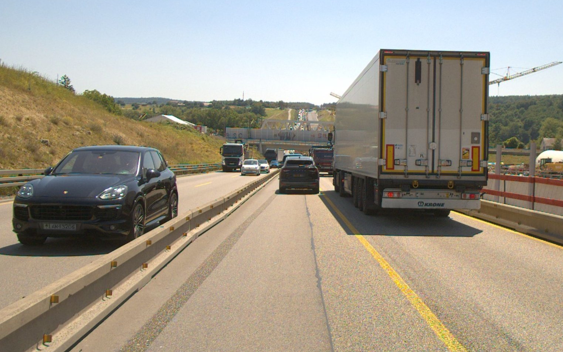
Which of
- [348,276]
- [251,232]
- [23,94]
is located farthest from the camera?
[23,94]

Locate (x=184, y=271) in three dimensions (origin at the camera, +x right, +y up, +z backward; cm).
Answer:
(-131, -122, -818)

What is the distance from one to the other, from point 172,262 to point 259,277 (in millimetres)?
1765

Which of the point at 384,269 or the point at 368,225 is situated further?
the point at 368,225

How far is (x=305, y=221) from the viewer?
14589 millimetres

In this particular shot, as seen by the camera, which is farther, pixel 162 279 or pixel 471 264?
pixel 471 264

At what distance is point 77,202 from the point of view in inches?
414

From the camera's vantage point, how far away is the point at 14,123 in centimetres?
3846

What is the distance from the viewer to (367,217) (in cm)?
1577

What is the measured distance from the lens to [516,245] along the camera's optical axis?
35.6 ft

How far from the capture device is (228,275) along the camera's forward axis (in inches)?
309

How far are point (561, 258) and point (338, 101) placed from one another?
17.8 metres

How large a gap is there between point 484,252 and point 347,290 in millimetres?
3974

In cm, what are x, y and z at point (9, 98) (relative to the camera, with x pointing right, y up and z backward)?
(-1972, 539, -4422)

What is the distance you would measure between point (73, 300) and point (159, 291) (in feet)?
7.19

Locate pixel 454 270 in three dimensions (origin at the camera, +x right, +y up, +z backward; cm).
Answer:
(246, -127, -840)

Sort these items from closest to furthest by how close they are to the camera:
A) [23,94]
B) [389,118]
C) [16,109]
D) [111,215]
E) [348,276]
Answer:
[348,276]
[111,215]
[389,118]
[16,109]
[23,94]

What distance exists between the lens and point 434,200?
532 inches

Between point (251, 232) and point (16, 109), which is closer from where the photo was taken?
point (251, 232)

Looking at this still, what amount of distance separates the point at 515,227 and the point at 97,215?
9.37 meters

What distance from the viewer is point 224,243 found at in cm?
1063

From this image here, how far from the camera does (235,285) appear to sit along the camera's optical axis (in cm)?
726

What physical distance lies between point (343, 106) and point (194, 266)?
656 inches
